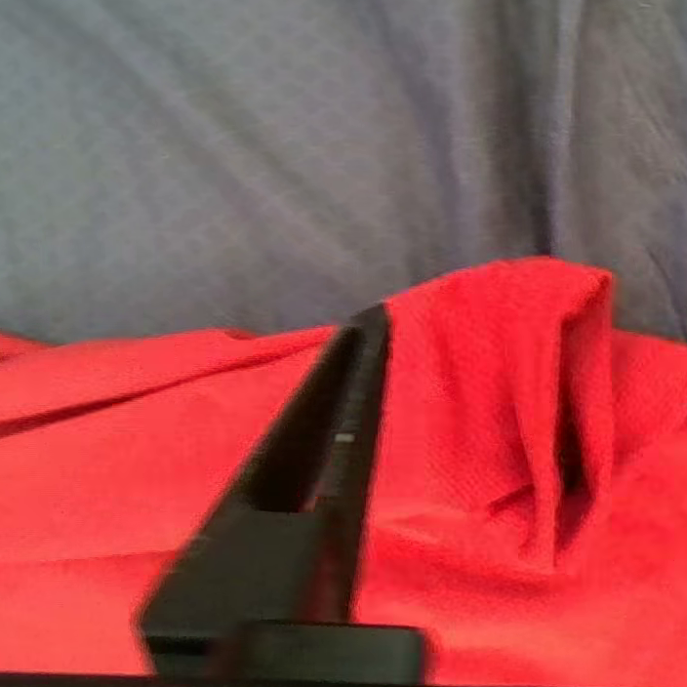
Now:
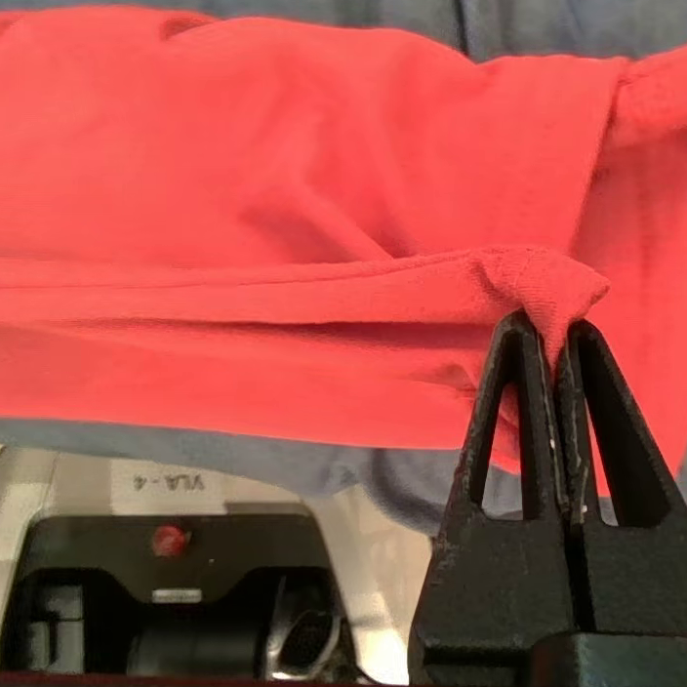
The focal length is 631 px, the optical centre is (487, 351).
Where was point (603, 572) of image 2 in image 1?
on the gripper
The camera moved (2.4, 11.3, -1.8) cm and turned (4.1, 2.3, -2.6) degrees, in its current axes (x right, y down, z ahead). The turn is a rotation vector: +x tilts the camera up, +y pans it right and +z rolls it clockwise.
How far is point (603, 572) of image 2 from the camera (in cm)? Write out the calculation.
In image 1: it moves with the camera, so can't triangulate
Depth ≈ 7.8 cm
